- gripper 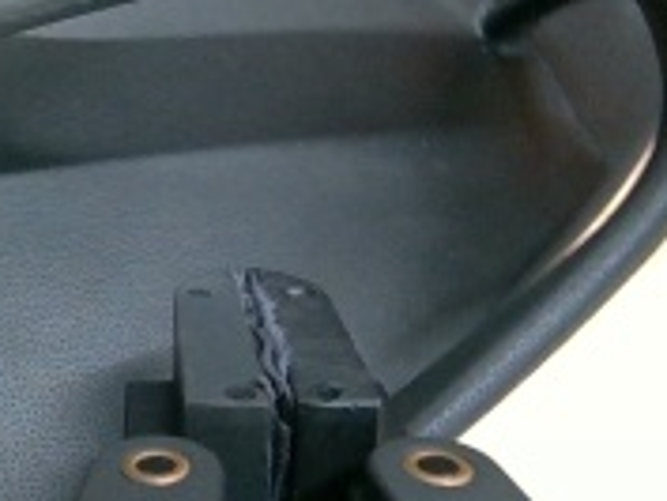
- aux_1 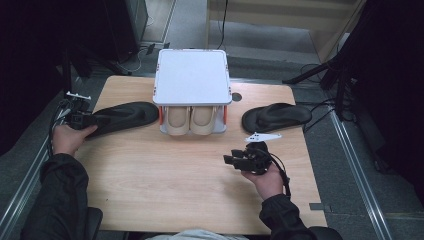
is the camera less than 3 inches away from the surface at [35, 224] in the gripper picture No
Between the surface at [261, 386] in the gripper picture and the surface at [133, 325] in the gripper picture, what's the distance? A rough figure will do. 2 inches
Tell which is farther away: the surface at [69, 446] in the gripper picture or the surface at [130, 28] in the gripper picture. The surface at [130, 28] in the gripper picture
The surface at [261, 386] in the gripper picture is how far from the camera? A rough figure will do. 3 inches
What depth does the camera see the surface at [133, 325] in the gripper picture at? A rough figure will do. 5 inches
